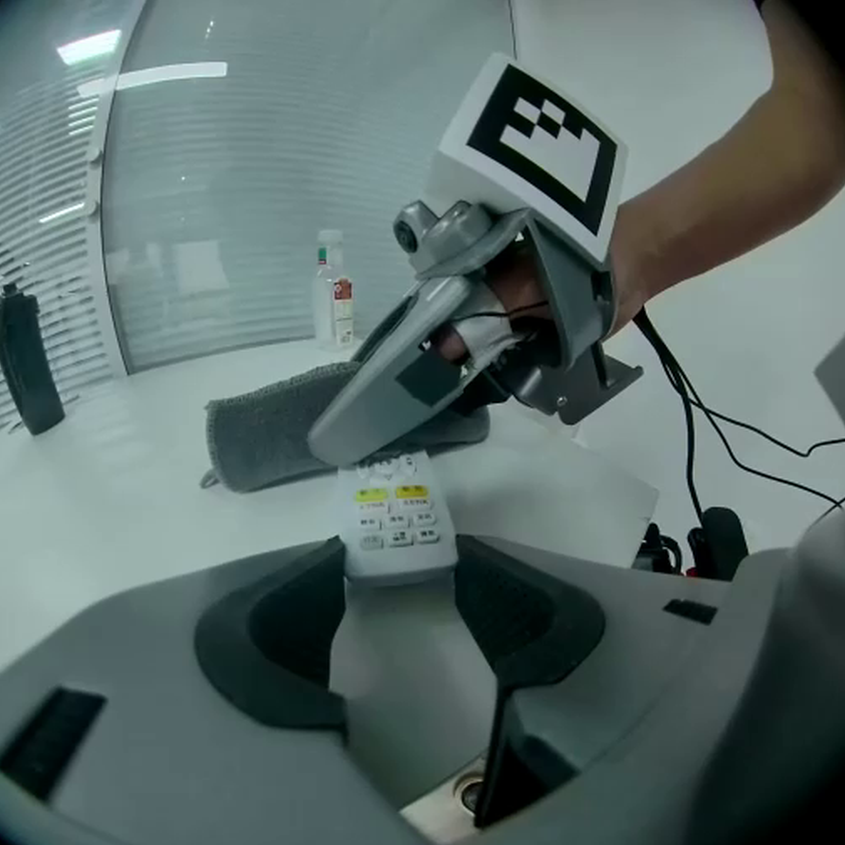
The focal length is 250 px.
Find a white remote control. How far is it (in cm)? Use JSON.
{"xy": [397, 519], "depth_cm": 10.1}
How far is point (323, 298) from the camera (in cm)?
41.2
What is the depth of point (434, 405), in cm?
10.1
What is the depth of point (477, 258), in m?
0.07
